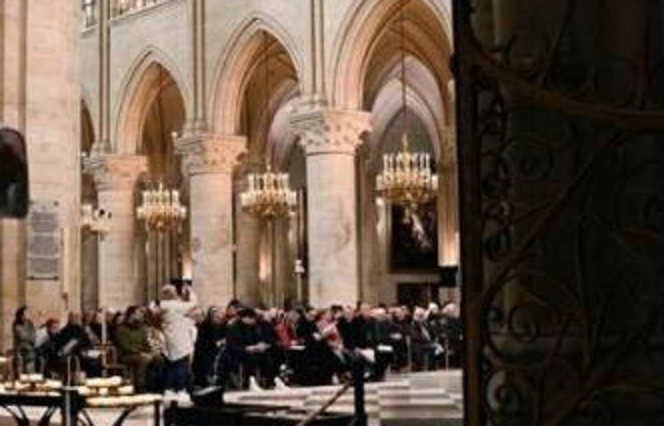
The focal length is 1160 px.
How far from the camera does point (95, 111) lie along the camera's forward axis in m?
28.4

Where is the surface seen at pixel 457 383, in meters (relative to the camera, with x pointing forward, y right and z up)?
(15.20, 1.59, -2.18)

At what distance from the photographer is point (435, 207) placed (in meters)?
32.4

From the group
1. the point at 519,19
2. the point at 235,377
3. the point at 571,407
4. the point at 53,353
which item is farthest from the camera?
the point at 235,377

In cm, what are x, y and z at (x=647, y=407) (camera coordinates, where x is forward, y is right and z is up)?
(381, 99, -61)

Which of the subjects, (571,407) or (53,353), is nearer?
(571,407)

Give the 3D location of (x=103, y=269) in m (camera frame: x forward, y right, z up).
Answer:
(27.92, -5.59, -1.38)

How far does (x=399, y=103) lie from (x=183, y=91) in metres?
9.54

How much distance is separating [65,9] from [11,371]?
5.74m

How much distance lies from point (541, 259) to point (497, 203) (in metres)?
0.33

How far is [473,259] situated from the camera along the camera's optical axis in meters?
3.78

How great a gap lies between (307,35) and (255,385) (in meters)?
9.59

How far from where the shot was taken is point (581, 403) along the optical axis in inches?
138

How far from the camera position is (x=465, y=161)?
3.79m

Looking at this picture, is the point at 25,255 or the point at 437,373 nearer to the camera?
the point at 25,255

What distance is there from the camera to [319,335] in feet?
50.7

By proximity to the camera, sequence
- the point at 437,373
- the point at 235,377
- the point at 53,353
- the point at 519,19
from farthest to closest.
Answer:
1. the point at 437,373
2. the point at 235,377
3. the point at 53,353
4. the point at 519,19

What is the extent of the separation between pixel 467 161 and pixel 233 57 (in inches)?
855

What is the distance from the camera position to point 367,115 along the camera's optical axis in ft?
76.8

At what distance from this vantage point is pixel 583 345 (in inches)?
151

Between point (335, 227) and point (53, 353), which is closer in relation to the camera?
point (53, 353)

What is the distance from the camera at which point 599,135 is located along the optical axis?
163 inches

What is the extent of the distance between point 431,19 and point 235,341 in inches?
542
